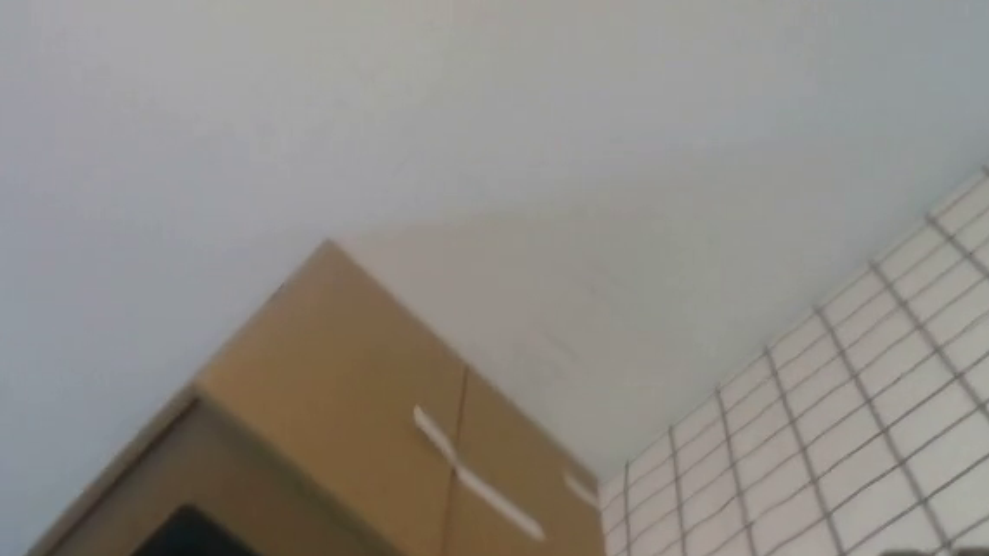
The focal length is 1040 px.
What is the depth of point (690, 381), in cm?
76.9
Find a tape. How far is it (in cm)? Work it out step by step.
Position in the image: (425, 423)
Endpoints: (414, 419), (540, 541)
Size in pixels = √((540 - 414)² + (541 - 419)²) = 175 px
Real size ≈ 10.5 cm
Depth = focal length · real size / size in pixels = 1040 · 10.5 / 175 = 62.4 cm
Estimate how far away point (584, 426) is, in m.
0.79
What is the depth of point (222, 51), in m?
0.66
